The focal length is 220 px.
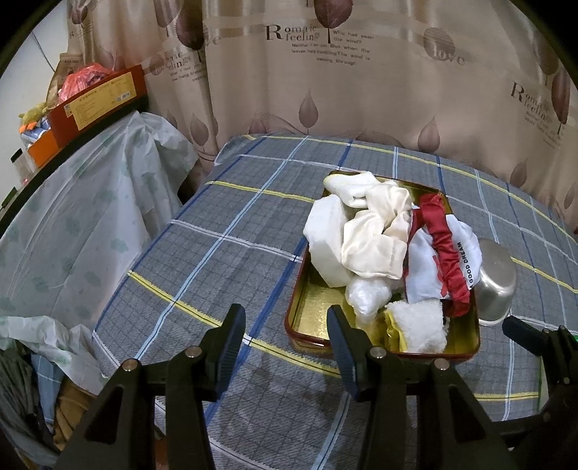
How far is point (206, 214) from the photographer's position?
326 mm

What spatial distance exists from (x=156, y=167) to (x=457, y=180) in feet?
2.773

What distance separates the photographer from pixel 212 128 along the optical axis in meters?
0.464

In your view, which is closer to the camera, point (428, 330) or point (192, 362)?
point (192, 362)

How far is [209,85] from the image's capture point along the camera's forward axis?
0.369m

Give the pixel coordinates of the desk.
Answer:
[224,223]

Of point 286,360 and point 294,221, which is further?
point 294,221

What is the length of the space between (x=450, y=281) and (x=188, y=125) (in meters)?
0.604

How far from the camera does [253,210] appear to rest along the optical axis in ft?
1.057

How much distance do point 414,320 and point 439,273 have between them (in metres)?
0.047

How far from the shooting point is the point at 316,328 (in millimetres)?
201

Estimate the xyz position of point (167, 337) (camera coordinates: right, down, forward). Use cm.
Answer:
(-12.6, 9.5, 20.1)

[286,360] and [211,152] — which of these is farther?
[211,152]

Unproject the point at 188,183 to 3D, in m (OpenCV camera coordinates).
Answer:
(-0.389, -0.260, 0.801)

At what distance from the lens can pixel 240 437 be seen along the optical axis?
134 millimetres

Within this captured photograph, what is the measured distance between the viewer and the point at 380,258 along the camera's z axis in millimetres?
174

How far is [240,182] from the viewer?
1.235 ft

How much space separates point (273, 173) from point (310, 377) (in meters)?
0.332
